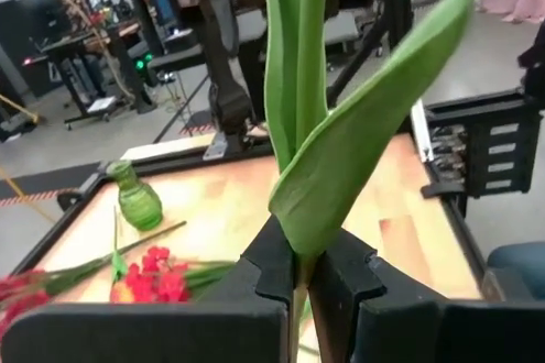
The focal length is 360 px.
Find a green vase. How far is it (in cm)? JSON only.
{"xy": [139, 199], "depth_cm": 64.3}
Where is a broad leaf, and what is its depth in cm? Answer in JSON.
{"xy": [327, 174], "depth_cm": 7.7}
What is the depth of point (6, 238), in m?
2.67
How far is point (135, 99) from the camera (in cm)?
412.7
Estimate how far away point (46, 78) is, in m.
5.44
